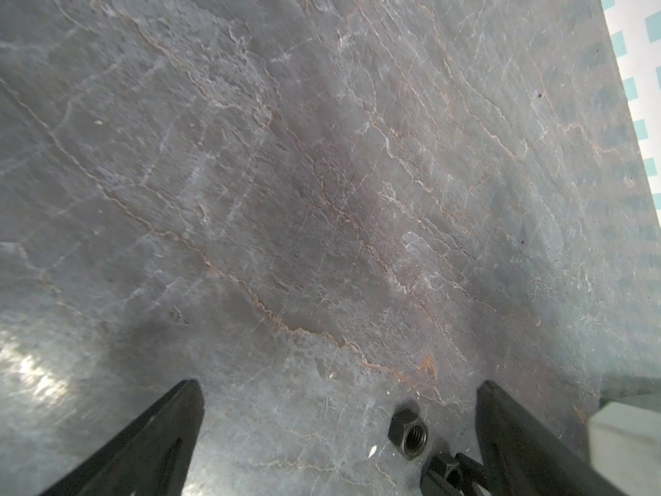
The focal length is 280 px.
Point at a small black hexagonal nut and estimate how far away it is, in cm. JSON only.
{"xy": [408, 432], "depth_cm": 16.7}
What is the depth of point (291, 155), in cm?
14.2
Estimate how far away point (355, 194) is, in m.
0.160
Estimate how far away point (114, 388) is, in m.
0.105
